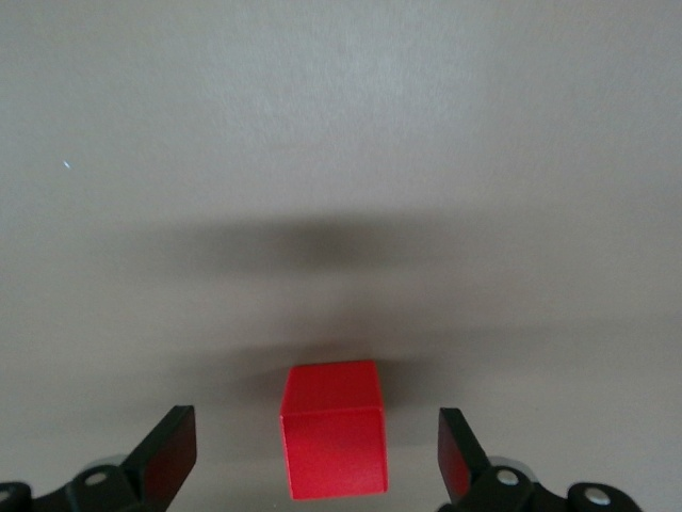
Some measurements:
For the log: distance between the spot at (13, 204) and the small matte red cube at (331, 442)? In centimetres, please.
19.7 centimetres
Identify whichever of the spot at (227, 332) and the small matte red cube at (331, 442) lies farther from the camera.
The spot at (227, 332)
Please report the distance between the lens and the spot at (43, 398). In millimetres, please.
233 millimetres
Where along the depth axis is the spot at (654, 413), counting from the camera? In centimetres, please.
24.7 centimetres
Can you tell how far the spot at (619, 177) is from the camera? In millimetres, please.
212 millimetres
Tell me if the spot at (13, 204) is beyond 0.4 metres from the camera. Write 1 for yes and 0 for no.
0
